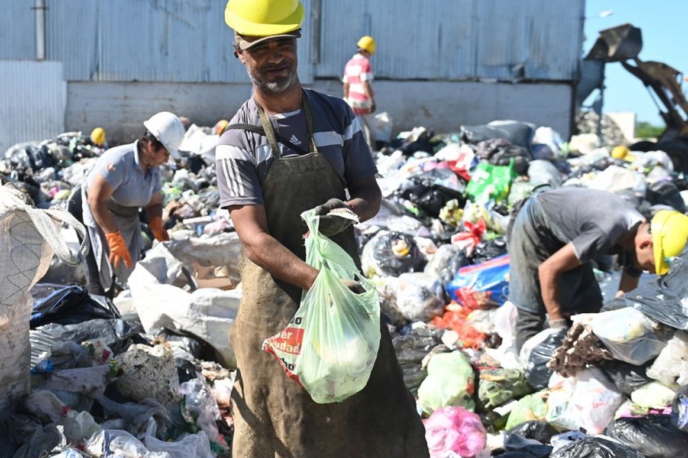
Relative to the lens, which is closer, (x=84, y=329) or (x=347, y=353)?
(x=347, y=353)

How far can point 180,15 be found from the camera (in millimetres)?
14370

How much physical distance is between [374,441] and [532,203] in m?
2.29

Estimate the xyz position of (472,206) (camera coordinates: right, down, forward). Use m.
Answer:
(1.30, -0.23, 8.54)

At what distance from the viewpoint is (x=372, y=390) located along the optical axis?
110 inches

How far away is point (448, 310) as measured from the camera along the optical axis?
6175 mm

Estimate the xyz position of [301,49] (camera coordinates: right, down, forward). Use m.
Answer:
(-0.74, -3.13, 14.66)

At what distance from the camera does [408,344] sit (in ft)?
16.3

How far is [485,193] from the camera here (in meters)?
9.03

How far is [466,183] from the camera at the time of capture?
9704 mm

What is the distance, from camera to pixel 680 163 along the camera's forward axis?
1621 cm

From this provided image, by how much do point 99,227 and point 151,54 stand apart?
9.91 m

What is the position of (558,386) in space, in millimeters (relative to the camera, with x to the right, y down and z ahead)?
(1034, 762, 4077)

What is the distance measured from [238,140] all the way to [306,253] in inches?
16.4

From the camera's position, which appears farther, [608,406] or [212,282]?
[212,282]

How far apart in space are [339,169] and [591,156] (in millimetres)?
9909

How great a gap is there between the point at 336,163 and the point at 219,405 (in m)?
1.81

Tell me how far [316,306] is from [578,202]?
231 cm

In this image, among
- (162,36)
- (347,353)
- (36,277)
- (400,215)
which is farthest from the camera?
(162,36)

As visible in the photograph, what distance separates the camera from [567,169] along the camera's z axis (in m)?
11.3

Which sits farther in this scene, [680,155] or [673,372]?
[680,155]

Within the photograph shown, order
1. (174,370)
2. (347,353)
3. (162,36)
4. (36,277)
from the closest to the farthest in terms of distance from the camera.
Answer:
(347,353) → (36,277) → (174,370) → (162,36)

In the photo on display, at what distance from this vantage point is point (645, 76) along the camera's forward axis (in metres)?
17.5
